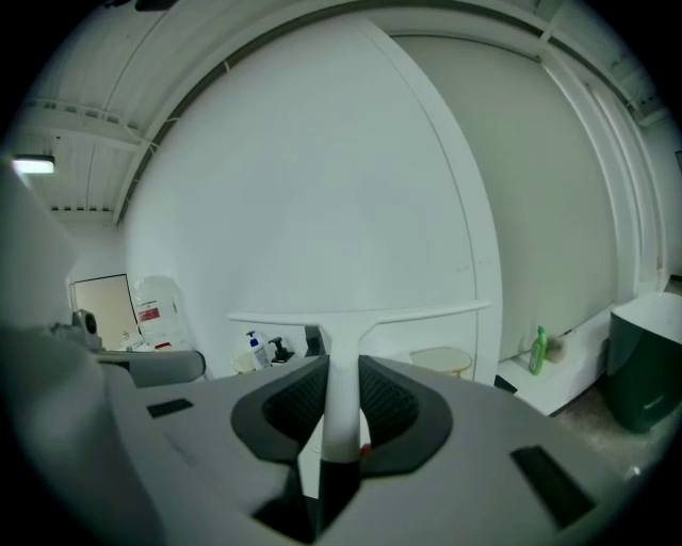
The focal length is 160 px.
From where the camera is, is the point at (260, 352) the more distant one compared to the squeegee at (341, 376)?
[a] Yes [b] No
a
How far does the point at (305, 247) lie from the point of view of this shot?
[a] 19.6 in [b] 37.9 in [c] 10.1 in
a
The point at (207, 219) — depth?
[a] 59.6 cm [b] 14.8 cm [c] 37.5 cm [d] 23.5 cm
a
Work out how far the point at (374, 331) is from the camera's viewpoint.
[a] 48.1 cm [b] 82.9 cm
a
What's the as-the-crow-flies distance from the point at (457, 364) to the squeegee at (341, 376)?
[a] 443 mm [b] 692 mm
a
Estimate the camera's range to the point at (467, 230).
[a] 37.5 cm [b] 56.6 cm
a
